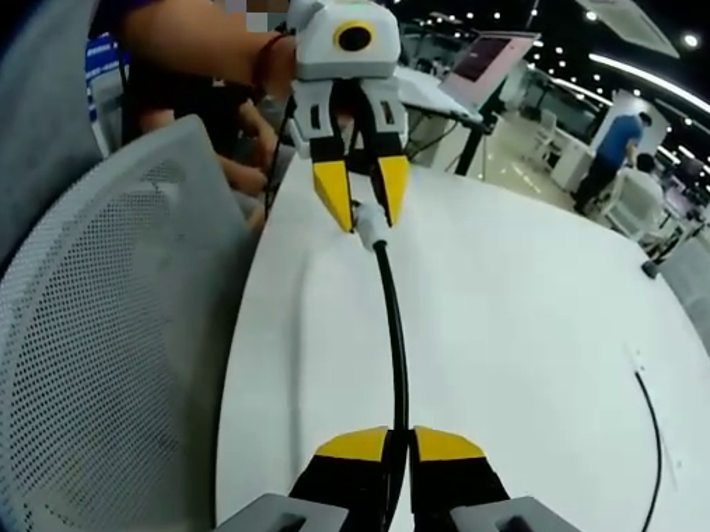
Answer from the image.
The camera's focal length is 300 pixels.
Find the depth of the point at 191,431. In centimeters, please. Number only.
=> 18.7
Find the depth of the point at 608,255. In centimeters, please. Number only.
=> 57.2
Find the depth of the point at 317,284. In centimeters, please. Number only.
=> 32.3
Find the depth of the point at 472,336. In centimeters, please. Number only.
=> 30.5
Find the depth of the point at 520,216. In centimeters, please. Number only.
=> 56.5
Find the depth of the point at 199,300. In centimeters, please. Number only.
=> 25.9
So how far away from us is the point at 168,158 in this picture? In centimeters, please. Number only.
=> 22.9
